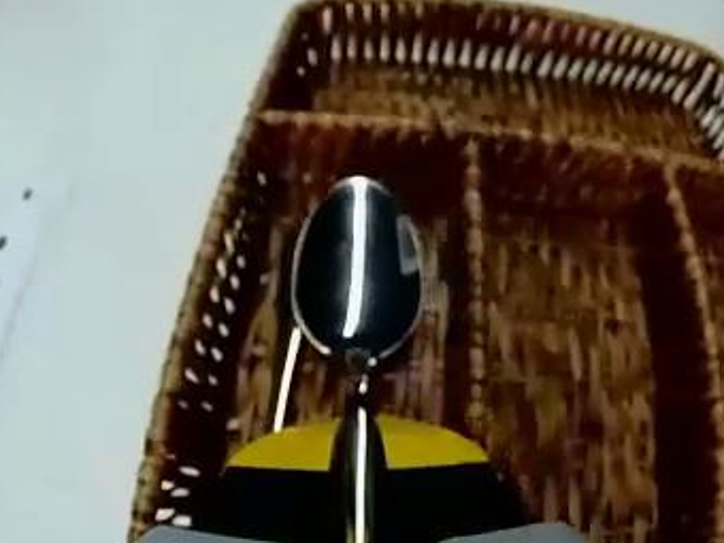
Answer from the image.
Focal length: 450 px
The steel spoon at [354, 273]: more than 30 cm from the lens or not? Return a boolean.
False
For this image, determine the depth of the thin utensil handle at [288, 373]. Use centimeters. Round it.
16 cm
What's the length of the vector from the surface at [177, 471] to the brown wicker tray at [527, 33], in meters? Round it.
0.25 m
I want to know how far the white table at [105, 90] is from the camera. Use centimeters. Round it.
24 cm
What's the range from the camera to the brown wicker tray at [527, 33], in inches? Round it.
8 in
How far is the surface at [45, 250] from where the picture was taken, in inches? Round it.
7 in
